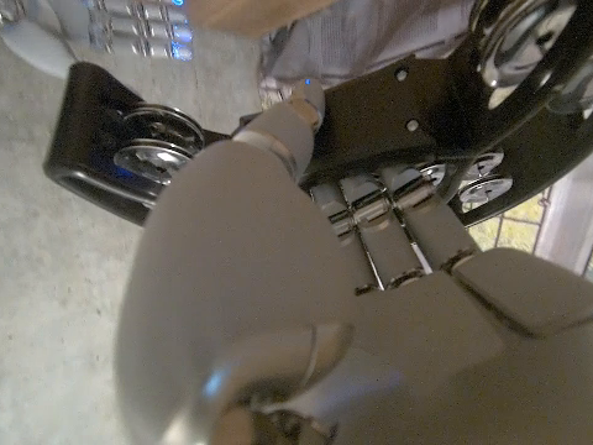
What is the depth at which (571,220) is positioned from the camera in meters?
0.362

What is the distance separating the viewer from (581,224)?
1.164ft

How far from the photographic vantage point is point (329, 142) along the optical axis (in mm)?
120

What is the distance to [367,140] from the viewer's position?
0.115 meters

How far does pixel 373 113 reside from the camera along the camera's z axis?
11.8cm

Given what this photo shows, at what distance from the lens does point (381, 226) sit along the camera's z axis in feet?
0.345

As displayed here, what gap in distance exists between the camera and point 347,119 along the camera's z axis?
12.0 cm
